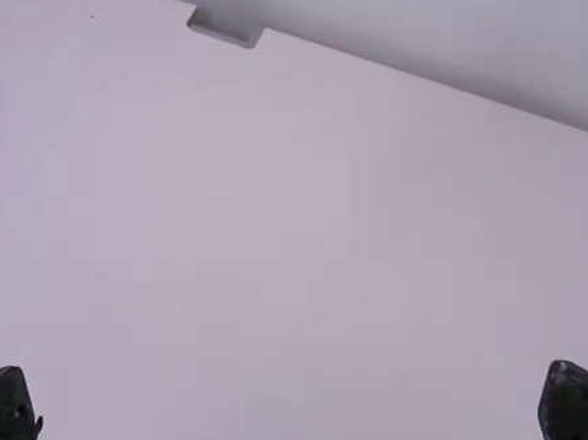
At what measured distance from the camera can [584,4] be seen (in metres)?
0.388

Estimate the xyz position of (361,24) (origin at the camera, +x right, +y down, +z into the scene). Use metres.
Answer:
(0.060, -0.175, 0.462)

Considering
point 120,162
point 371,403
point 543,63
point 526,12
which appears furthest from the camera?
point 543,63

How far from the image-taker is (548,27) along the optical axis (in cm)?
41.2

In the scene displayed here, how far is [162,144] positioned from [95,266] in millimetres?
107

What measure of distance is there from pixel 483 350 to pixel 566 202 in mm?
149

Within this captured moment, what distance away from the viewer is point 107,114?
1.310 feet

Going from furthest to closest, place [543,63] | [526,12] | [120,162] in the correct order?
[543,63]
[526,12]
[120,162]

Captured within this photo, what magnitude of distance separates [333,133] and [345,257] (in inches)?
4.25

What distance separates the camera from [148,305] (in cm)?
33.4

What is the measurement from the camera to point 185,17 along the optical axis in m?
0.459

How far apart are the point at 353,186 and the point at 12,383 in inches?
12.76

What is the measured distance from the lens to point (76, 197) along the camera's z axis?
36.3cm

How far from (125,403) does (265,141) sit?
210mm

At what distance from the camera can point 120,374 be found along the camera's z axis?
31.2cm

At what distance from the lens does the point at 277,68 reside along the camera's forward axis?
44.3 cm

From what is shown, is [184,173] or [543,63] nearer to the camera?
[184,173]

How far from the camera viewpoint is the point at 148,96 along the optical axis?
41.3cm

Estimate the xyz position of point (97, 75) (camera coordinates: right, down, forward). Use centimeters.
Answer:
(-16.0, -11.8, 41.6)

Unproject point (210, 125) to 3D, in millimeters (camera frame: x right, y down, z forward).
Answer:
(-65, -74, 406)

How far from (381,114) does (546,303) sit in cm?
19.0

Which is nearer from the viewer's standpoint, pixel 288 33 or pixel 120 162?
pixel 120 162
